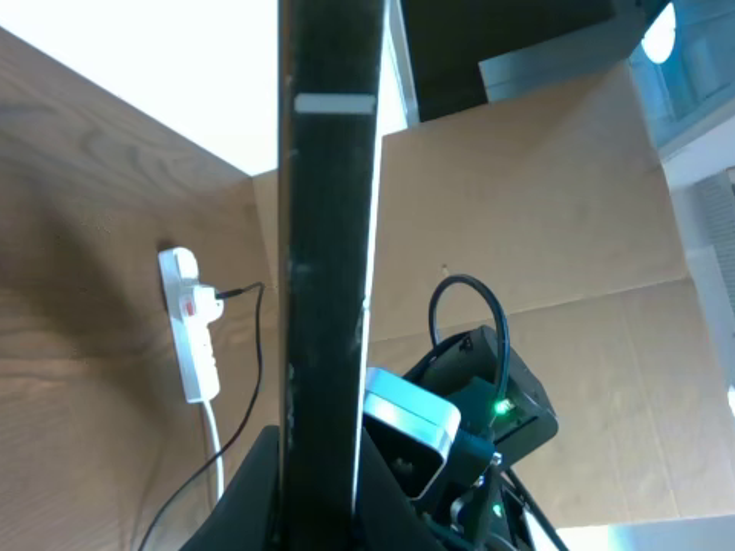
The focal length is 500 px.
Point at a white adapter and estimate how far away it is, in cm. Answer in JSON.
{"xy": [193, 303], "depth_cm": 63.4}
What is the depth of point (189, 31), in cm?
58.1
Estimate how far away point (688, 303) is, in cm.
85.4
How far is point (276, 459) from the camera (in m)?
0.077
